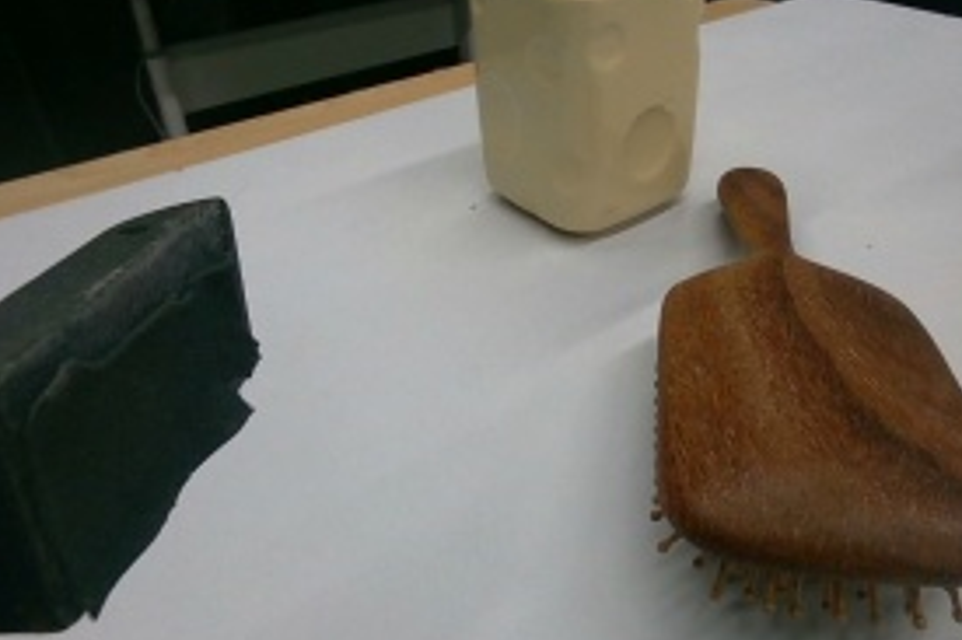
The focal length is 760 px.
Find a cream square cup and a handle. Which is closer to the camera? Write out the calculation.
Cream square cup: at (585, 12), depth ≈ 28.7 cm
Handle: at (750, 190), depth ≈ 33.5 cm
Depths: 28.7 < 33.5
Closer: cream square cup
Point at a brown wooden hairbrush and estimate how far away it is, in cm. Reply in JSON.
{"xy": [841, 491], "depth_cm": 16.0}
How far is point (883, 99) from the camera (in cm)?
49.5
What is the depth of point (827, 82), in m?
0.53
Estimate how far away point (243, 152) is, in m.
0.46
